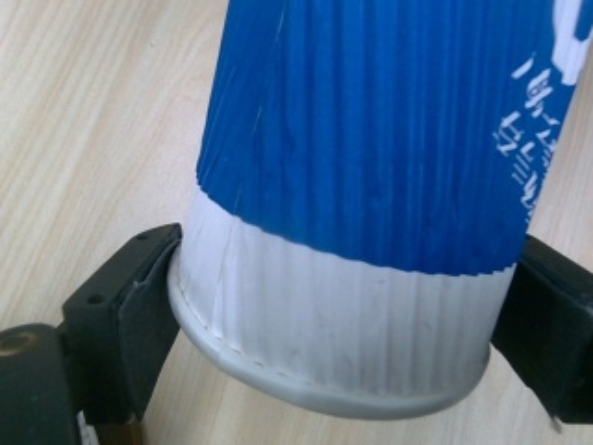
How far does the spot at x=93, y=121 lie from the point of view of this shot? Tell me briefly. From the viewpoint of this photo, the spot at x=93, y=121 is 19.8 centimetres away.
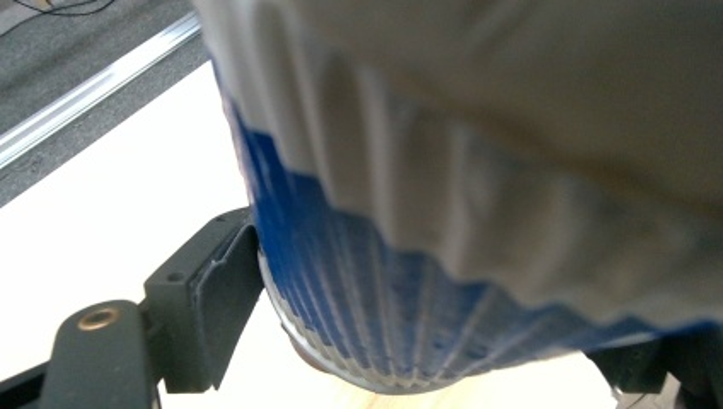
How far does the spot at x=106, y=217 lie from the point of view of this shot? Tell me briefly. From the viewpoint of this photo, the spot at x=106, y=217 is 38.5 centimetres away.
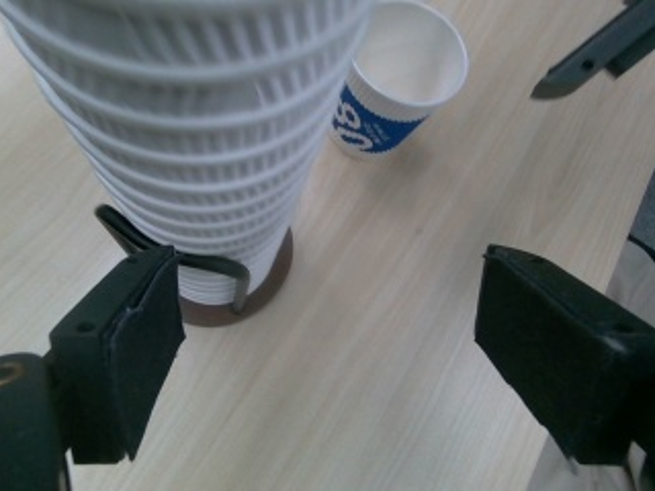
How far does the spot at x=504, y=236 lie from the point of view of this shot? Tell me briefly. From the viewpoint of this photo, the spot at x=504, y=236 is 36.4 centimetres away.
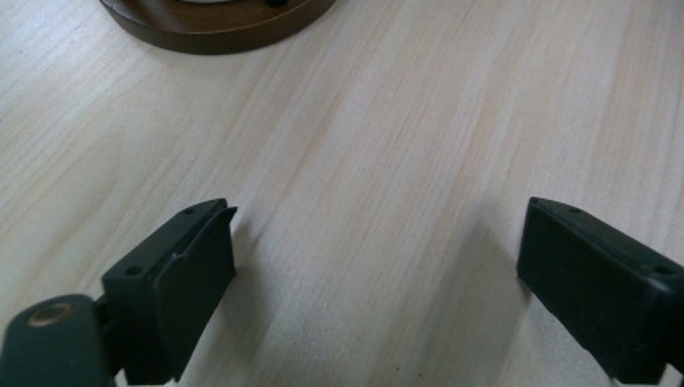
How far does the spot at x=102, y=120 lie from the point of view of this shot? Tell me briefly. From the viewpoint of this photo, the spot at x=102, y=120 is 12.1 centimetres away.
